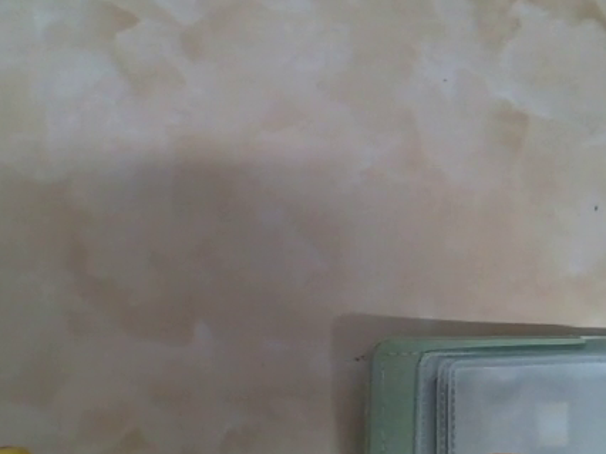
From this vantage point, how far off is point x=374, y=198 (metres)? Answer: approx. 0.150 m
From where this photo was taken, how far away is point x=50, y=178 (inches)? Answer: approx. 5.5 in
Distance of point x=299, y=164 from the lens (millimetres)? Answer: approx. 148 mm
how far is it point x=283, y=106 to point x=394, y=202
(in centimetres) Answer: approx. 3.9 cm
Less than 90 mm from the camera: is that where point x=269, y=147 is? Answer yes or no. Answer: no
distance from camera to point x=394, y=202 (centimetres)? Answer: approx. 15.1 cm
